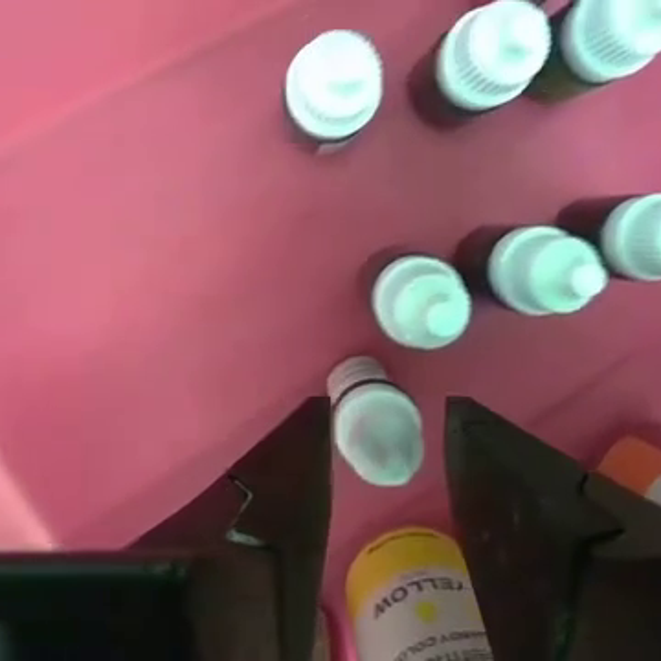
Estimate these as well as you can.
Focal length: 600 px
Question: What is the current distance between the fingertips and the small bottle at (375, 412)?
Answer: 5 mm

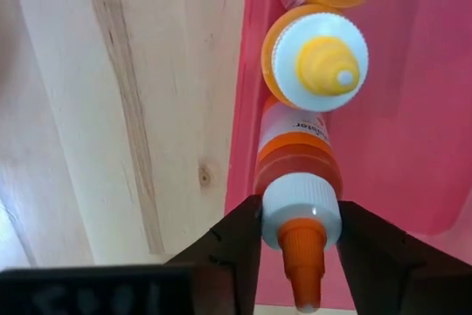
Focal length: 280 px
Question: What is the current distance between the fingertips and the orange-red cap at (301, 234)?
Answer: 25 mm

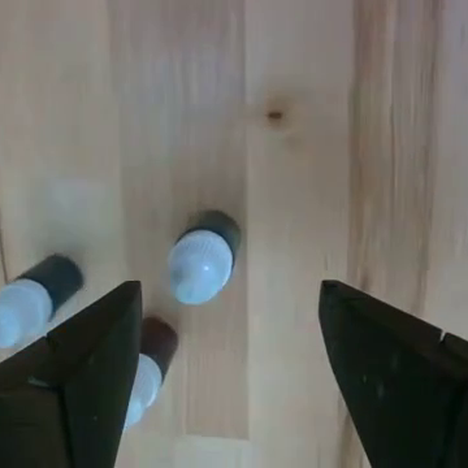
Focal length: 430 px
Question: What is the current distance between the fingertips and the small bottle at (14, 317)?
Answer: 66 mm

